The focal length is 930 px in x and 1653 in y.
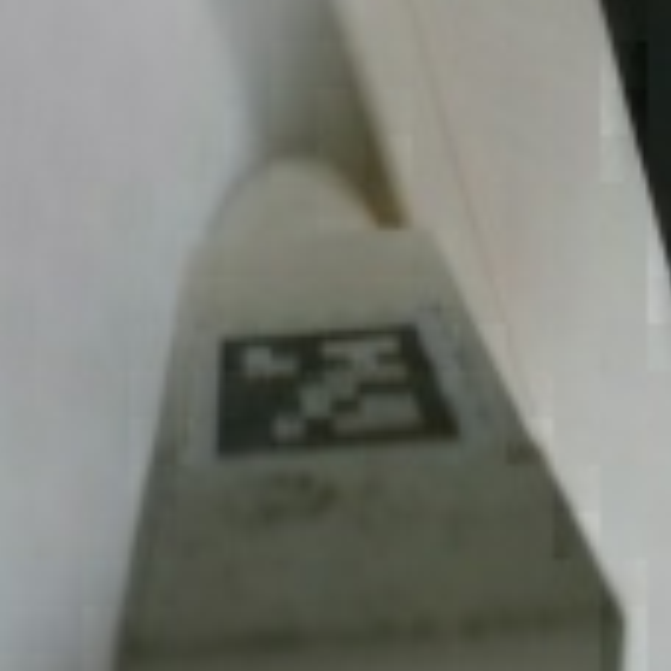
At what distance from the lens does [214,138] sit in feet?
0.440

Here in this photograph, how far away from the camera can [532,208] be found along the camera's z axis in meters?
0.117

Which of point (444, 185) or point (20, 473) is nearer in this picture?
point (444, 185)

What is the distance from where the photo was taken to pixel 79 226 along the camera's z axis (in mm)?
133

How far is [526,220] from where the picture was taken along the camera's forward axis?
117mm

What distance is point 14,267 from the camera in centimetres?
13.3

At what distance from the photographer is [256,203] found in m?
0.133

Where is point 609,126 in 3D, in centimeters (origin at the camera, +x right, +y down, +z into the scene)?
(3.3, -1.4, 11.7)

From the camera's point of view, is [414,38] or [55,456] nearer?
[414,38]

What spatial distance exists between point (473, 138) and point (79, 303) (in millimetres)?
59

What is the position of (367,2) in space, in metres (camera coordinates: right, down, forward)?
(0.004, -0.022, 0.110)

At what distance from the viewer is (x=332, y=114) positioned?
0.136m

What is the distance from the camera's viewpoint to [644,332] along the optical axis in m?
0.122

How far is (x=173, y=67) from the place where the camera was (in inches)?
5.20

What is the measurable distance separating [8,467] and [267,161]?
4.7cm

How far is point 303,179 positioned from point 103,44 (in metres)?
0.030

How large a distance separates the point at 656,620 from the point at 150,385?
74 mm

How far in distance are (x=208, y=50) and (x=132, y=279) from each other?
0.022 meters

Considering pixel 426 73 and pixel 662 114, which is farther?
pixel 662 114

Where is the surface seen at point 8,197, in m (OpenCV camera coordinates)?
(-0.047, -0.011, 0.131)
